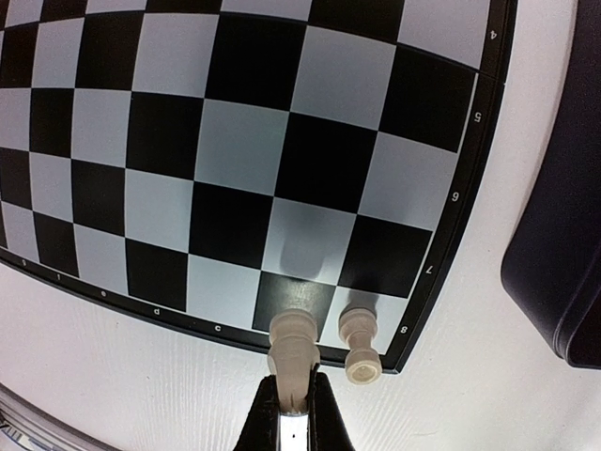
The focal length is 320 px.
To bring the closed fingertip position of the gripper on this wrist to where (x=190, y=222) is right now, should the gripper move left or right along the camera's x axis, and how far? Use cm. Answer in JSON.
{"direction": "left", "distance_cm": 4.1}

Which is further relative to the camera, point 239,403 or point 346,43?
point 239,403

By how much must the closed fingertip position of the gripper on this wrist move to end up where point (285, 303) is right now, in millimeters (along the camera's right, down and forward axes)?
(-3, -19, 42)

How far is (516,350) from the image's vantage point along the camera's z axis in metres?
0.156

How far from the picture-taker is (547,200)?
0.364 feet

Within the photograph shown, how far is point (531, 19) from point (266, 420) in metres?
0.179

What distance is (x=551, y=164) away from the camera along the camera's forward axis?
0.364ft

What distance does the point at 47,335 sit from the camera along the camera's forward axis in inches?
7.37

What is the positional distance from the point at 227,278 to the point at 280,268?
23 mm

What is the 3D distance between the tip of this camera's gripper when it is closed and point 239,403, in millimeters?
116

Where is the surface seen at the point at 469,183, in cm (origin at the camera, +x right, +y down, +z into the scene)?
(6.7, -1.6, 11.0)

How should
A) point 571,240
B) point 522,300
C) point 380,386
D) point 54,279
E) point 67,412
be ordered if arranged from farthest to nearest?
point 67,412 → point 380,386 → point 54,279 → point 522,300 → point 571,240

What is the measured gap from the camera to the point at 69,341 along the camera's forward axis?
185 mm

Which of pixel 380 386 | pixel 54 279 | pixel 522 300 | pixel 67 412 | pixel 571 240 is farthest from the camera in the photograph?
pixel 67 412

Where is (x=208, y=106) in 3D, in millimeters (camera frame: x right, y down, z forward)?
(-31, -43, 109)

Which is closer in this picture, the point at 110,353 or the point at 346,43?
the point at 346,43

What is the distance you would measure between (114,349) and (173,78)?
17.1cm

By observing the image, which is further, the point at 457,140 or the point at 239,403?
the point at 239,403

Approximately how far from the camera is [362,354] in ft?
0.357

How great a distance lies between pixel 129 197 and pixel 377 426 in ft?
0.666

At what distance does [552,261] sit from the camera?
0.102m

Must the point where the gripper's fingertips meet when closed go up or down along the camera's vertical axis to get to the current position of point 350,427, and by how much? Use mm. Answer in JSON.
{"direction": "down", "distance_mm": 83}

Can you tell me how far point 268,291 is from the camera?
134mm

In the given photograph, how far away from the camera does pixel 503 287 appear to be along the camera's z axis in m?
0.141

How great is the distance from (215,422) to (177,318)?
109mm

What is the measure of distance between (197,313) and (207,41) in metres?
0.115

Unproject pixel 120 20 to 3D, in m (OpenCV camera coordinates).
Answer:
(-0.069, -0.082, 0.097)
